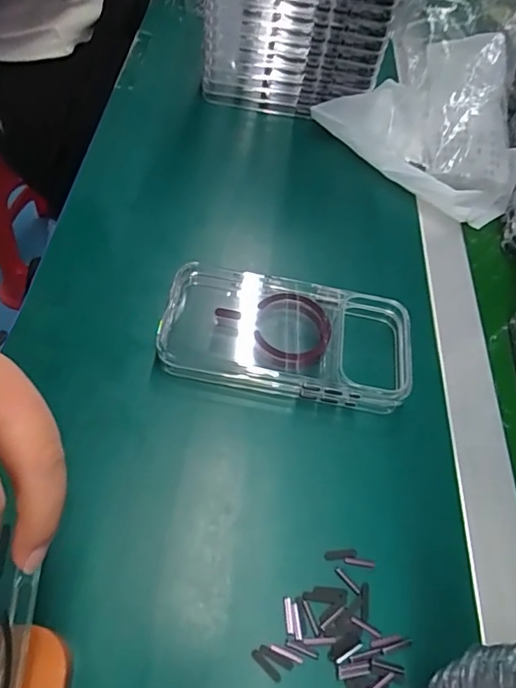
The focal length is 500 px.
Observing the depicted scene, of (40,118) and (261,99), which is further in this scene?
(40,118)

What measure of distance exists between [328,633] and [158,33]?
600 mm

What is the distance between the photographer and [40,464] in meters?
0.141

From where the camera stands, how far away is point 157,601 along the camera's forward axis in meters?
0.260

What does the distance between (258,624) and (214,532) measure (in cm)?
5.2

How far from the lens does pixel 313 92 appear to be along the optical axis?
482 millimetres

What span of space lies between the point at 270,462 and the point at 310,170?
0.308m

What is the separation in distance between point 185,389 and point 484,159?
1.152 feet

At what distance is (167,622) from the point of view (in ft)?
0.836

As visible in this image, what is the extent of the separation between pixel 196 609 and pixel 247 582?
0.098 feet

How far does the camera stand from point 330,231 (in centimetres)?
54.0

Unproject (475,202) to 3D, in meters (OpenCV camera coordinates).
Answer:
(0.204, -0.132, 0.466)

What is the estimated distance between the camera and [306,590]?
26.9cm

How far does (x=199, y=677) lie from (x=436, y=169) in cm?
42.9

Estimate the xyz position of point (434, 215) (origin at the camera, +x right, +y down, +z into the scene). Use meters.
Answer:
(0.161, -0.117, 0.455)

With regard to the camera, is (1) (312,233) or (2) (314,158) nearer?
(2) (314,158)

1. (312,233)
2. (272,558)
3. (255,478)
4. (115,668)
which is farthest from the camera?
(312,233)

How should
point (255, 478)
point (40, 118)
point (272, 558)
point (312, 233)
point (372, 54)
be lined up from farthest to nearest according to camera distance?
point (40, 118) > point (312, 233) > point (372, 54) > point (255, 478) > point (272, 558)

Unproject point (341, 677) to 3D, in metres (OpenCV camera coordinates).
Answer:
(0.042, 0.167, 0.250)

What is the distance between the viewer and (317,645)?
25.6 cm

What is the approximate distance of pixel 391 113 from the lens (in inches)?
19.21

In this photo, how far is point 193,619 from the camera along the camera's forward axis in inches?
10.10

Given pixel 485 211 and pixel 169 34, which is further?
pixel 169 34
